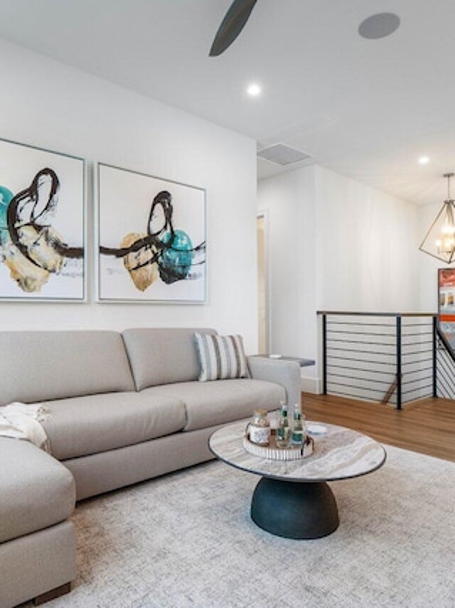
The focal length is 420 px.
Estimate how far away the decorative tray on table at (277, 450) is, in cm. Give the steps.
Edges: (242, 446), (315, 448)
Physical size ≈ 33.0 cm
Size in pixels = √((315 - 242)² + (448 - 446)²) = 73 px
Depth = focal length · physical size / size in pixels = 420 · 33.0 / 73 = 189.9 cm
